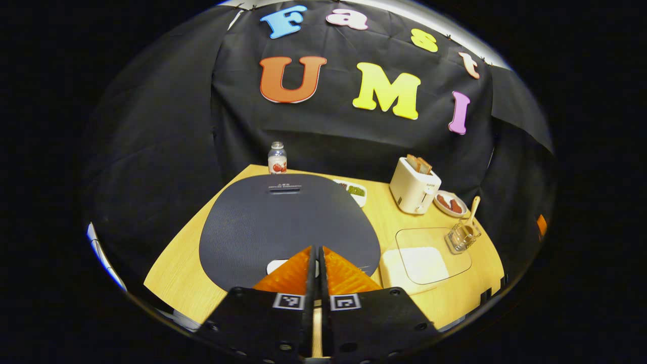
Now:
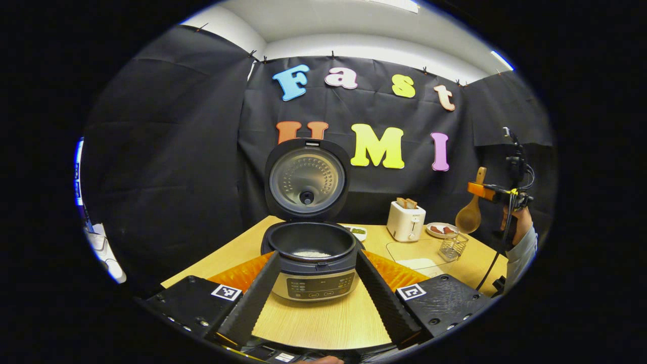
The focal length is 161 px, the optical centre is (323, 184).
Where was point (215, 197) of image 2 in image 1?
[189, 154]
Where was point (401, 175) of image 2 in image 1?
[412, 127]
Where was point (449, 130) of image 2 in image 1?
[472, 94]
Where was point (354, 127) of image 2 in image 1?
[360, 66]
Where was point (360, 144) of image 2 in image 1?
[367, 84]
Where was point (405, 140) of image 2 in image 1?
[421, 91]
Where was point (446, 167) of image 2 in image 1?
[463, 130]
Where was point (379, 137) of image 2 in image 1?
[391, 81]
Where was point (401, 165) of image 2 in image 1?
[414, 115]
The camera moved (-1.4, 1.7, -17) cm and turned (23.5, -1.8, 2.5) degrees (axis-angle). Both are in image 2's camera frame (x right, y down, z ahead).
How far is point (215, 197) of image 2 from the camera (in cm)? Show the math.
In image 1: (189, 154)
Lens distortion: too large to triangulate
Estimated depth ~ 74.5 cm
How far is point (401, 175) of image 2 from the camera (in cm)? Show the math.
In image 1: (412, 127)
Lens distortion: too large to triangulate
Estimated depth ~ 91.3 cm
